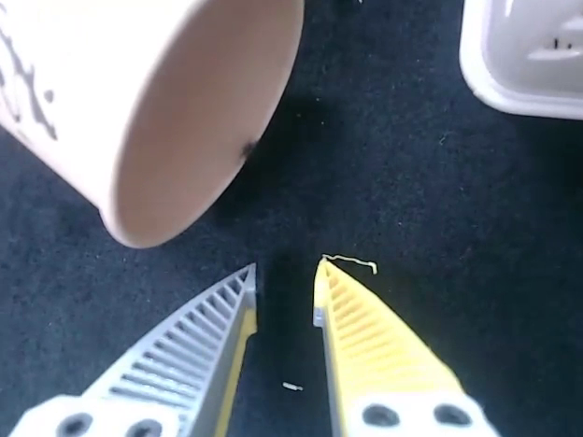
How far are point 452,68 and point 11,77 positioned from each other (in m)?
0.125

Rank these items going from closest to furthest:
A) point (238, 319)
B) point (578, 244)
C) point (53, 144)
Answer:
point (53, 144), point (238, 319), point (578, 244)

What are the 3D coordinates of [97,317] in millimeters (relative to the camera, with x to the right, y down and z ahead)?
(-65, 33, 141)

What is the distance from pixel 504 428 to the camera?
0.131 metres

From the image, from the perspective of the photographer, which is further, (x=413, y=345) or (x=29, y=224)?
(x=29, y=224)

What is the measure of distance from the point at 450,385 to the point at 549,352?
7.1 cm

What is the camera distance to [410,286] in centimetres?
13.6

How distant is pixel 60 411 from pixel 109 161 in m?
0.043

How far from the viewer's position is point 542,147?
137mm

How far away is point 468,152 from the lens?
13.9cm

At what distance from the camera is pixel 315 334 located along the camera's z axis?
0.448 feet

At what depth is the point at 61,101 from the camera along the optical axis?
7.3 cm

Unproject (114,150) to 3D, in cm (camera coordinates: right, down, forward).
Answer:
(-3.0, -1.2, 7.2)

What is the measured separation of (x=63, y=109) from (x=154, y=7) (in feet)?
0.079

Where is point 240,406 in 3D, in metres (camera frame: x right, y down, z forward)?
(-0.016, 0.060, 0.136)

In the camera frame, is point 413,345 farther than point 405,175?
No

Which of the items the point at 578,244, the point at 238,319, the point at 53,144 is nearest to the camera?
the point at 53,144

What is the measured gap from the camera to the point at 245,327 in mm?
110

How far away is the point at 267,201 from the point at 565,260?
0.311 ft

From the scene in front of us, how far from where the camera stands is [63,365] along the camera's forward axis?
5.52 inches

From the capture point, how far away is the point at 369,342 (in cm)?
9.3

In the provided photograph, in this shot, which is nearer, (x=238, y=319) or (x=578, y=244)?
(x=238, y=319)

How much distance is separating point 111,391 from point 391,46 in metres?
0.129
